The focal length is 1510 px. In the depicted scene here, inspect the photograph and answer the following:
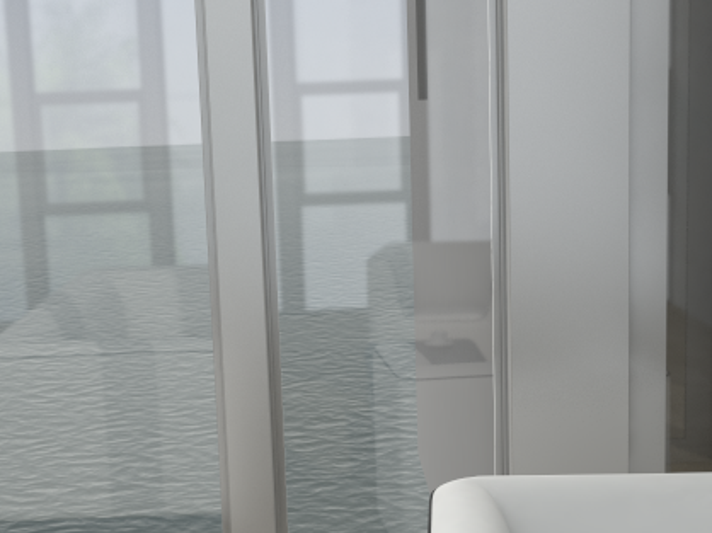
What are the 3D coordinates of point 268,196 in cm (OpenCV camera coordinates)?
(-22, -18, 386)

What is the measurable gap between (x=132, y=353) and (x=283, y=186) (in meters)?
0.58

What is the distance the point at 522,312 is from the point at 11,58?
1.43 meters

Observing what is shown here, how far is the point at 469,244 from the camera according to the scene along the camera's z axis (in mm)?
3899

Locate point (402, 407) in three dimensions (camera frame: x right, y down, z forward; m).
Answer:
(0.12, 0.37, 3.94)

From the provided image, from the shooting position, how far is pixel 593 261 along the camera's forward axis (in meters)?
3.80

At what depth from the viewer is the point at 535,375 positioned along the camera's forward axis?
12.5 feet

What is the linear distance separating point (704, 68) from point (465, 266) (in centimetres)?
76

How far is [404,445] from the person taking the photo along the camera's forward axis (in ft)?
13.0

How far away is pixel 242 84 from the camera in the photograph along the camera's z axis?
3724 millimetres

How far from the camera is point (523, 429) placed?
3.84m

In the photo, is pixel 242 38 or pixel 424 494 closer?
pixel 242 38

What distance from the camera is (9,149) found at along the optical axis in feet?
12.6

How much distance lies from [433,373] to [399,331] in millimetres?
144

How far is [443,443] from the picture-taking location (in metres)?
3.95

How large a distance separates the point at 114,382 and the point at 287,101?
85cm

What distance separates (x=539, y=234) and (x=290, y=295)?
652mm

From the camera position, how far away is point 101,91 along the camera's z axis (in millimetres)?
3829

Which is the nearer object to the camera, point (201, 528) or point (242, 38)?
point (242, 38)

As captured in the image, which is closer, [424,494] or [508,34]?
[508,34]

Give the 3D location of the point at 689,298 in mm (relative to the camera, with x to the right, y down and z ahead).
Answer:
(841, 84, 3846)
